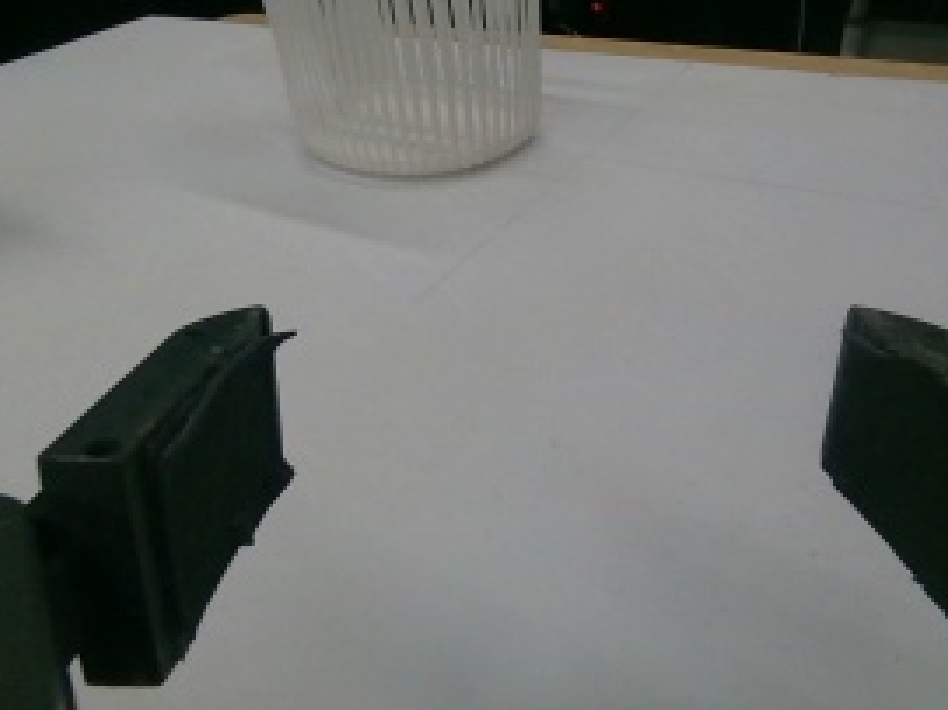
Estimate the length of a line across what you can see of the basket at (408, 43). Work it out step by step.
Physical span ~ 11.6 cm
Endpoints: (278, 43), (536, 43)
Span in pixels = 536 - 278 = 258 px
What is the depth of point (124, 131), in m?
0.44
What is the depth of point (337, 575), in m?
0.17
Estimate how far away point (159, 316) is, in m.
0.27
